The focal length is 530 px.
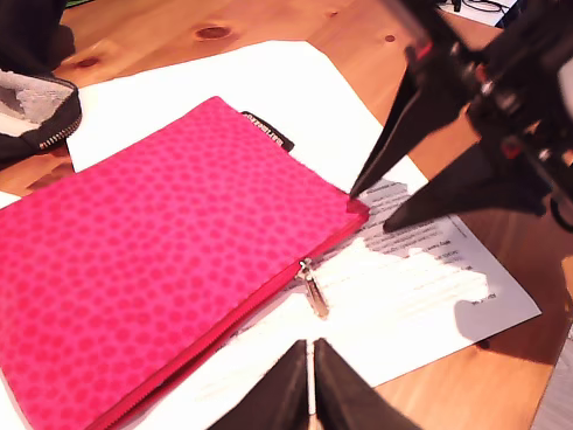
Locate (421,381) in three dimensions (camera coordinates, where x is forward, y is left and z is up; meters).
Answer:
(0.261, -0.068, -0.083)

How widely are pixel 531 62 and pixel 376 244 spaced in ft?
0.42

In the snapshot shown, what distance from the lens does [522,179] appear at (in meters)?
0.27

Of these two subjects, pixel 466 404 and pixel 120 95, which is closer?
pixel 466 404

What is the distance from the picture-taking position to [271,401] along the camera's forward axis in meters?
0.10

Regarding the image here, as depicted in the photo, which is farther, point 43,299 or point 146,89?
point 146,89

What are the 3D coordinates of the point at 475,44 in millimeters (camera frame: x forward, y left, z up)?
(459, -162, 145)

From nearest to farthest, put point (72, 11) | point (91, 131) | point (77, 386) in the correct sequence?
point (77, 386) → point (91, 131) → point (72, 11)

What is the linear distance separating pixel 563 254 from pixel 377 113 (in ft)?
0.53

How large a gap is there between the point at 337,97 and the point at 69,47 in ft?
0.76

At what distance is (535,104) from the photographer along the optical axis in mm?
243

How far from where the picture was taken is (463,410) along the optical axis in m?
0.25

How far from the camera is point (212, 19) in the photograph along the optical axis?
0.49 metres

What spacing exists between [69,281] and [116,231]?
0.112ft

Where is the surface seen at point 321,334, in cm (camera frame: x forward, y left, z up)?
(27.6, -1.9, -6.3)

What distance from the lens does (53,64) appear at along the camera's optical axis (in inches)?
17.08

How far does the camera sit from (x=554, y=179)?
0.25 metres

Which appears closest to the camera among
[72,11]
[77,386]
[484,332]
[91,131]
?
[77,386]

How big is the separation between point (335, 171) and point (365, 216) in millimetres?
58

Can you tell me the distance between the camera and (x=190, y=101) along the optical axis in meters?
0.41

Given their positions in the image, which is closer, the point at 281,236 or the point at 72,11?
the point at 281,236

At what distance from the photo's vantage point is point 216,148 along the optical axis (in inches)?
12.77

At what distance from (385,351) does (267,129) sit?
0.562 ft
